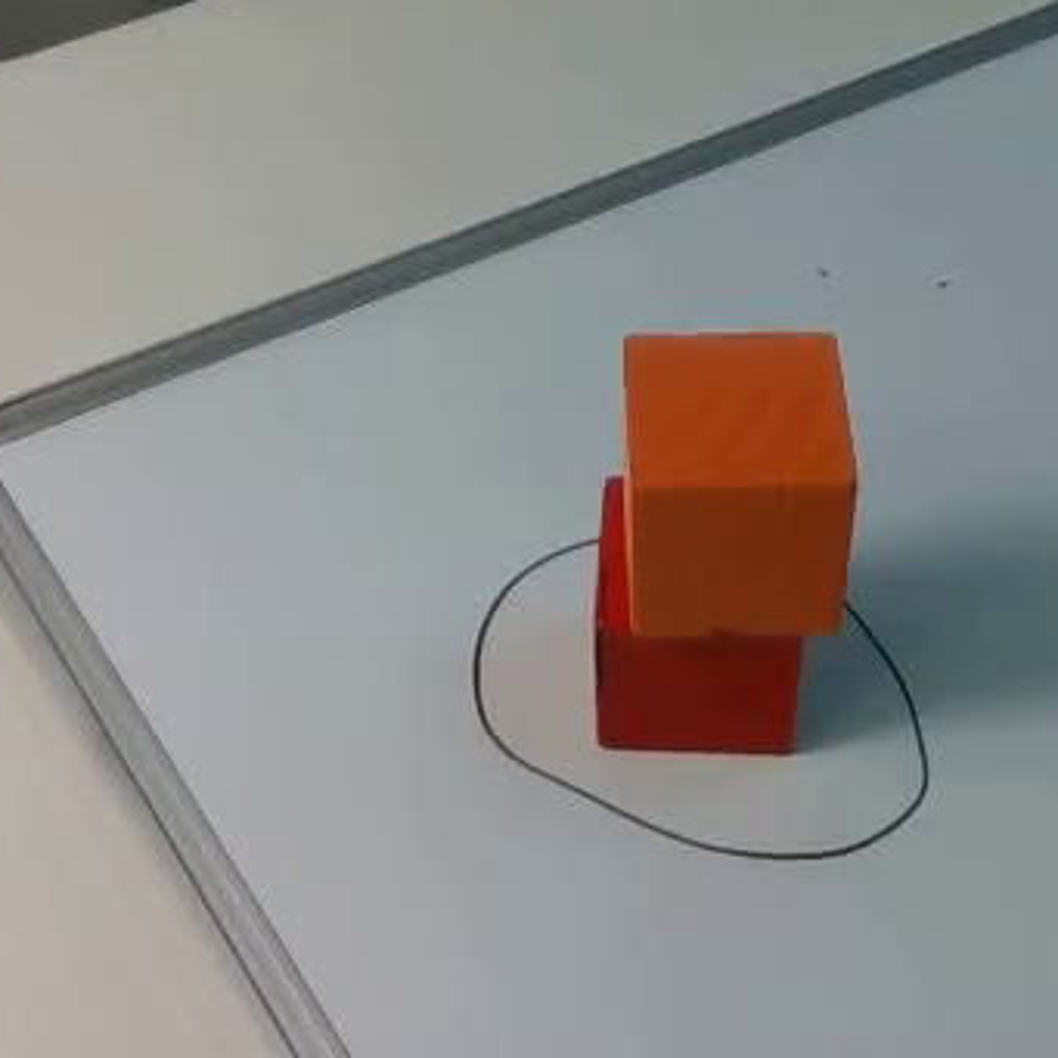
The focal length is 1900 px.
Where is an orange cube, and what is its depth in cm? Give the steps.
Position in the image: (743, 451)
Endpoints: (737, 337), (743, 632)
Size in the image = sqrt((743 - 737)^2 + (632 - 337)^2) = 295 px
Actual size: about 6.7 cm
Distance from the camera = focal length * actual size / size in the image = 1900 * 6.7 / 295 = 43.2 cm
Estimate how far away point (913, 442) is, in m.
0.559
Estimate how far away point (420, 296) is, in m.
0.608
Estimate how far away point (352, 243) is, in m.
0.634
